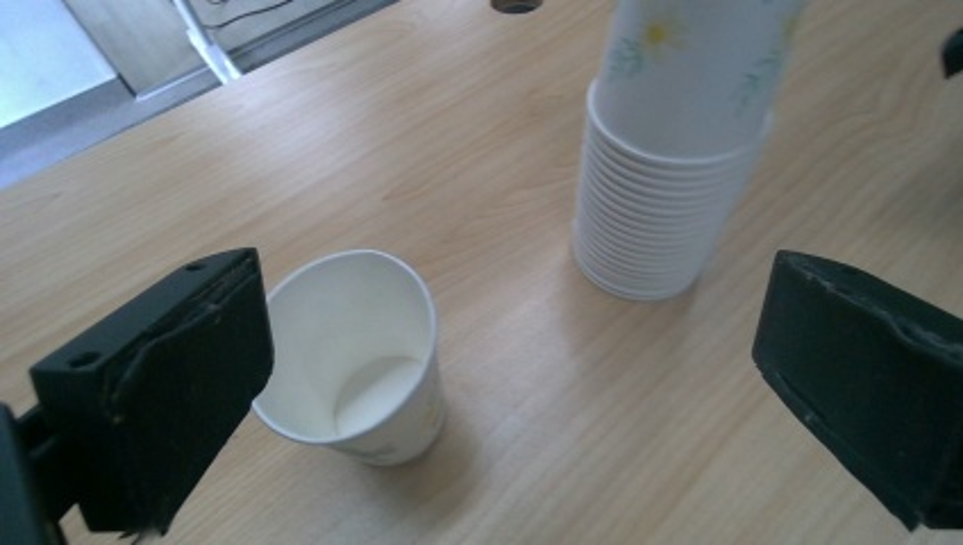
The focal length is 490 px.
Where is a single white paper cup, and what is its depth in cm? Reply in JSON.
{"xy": [357, 355], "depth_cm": 25.2}
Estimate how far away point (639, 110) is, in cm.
17.8
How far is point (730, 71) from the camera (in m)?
0.157
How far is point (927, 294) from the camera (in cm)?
25.1
